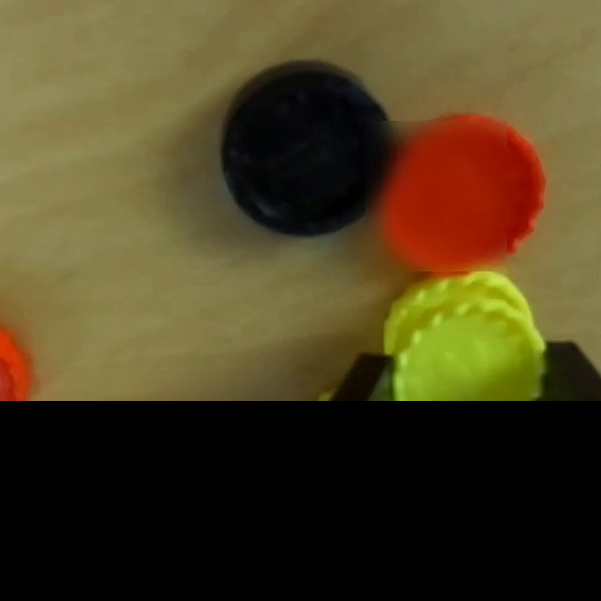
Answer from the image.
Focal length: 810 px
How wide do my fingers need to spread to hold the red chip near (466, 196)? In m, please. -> To grasp the red chip near (466, 196), the gripper must open about 0.032 meters.
